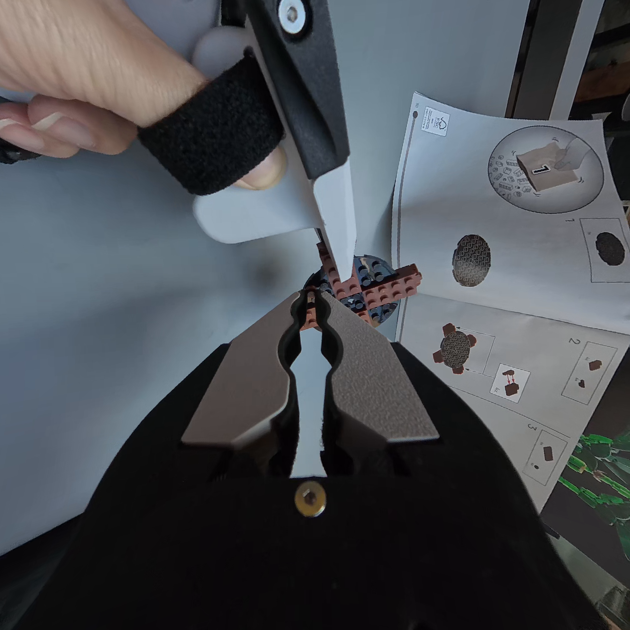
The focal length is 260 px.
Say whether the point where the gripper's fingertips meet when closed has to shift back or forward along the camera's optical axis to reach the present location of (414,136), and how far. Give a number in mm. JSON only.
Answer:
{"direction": "forward", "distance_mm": 71}

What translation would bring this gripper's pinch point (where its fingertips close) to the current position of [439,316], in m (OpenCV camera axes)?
(0.132, 0.015, 0.124)

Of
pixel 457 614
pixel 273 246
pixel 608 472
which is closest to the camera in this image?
pixel 457 614

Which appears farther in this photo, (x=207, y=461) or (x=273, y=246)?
(x=273, y=246)

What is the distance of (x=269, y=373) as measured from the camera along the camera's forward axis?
0.083 meters

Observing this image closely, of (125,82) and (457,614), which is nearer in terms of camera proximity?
(457,614)

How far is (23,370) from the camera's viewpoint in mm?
136

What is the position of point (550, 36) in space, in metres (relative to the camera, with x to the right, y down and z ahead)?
(0.253, -0.299, 0.284)

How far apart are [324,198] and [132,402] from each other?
17.5 cm

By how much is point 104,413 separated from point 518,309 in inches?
12.59

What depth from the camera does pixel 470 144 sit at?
23.5 cm

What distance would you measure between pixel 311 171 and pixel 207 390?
76 millimetres

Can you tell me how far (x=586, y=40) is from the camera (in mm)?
327

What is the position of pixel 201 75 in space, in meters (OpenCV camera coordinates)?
(-0.030, -0.063, 0.070)

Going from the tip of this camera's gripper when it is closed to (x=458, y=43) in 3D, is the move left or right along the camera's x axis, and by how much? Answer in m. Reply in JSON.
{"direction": "right", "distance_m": 0.121}

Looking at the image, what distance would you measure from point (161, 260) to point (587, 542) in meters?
0.412

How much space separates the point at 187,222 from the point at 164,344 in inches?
3.09

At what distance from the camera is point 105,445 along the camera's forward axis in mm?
172

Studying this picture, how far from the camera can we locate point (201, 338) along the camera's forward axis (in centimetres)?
18.4

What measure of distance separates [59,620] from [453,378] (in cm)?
31.7

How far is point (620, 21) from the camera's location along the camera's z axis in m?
1.872

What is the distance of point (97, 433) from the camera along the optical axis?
0.546 ft

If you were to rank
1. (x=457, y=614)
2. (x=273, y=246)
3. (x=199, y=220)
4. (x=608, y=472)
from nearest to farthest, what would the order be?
1. (x=457, y=614)
2. (x=199, y=220)
3. (x=273, y=246)
4. (x=608, y=472)

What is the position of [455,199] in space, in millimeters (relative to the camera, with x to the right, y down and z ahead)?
(122, -100, 230)

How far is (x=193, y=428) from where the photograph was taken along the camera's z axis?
0.067 m

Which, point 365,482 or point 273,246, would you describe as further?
point 273,246

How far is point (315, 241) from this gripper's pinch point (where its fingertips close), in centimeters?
7.1
